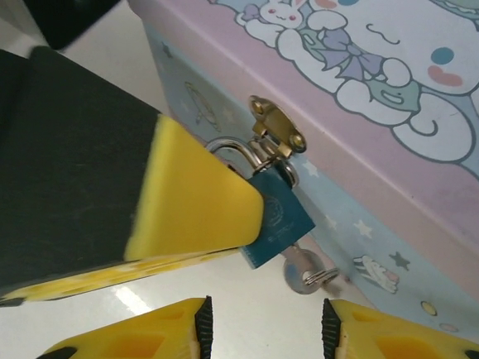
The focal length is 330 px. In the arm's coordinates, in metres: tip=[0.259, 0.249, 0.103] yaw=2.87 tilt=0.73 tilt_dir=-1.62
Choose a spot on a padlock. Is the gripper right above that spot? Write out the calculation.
Padlock: pixel (280, 222)
Where the gripper would land: (297, 298)
Error right in the image ≈ 0.004 m
Error up in the image ≈ 0.027 m
Image right, in the arm's axes = (cos(yaw), sin(yaw)) = (cos(2.87), sin(2.87)) = (-0.963, 0.268)
Image up, in the arm's axes = (-sin(yaw), cos(yaw)) = (-0.268, -0.963)
Move = error right × image right + error up × image up = 0.004 × (-0.963, 0.268) + 0.027 × (-0.268, -0.963) = (-0.011, -0.025) m
Goal = tip + move = (0.259, 0.249) + (-0.011, -0.025) = (0.248, 0.224) m
Distance to move = √((-0.011)² + (-0.025)²) = 0.027 m
Lined up (within 0.02 m)? 0.027 ≥ 0.02, so no
